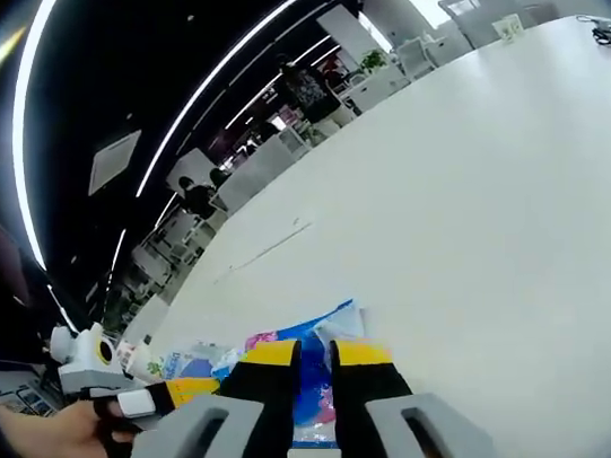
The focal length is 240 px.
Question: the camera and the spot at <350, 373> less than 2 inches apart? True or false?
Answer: False.

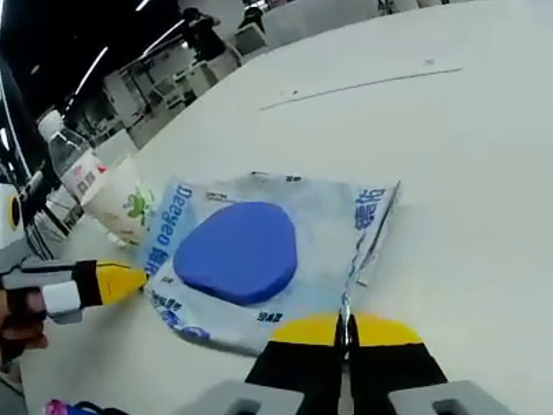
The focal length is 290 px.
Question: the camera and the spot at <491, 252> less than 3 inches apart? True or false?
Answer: False.

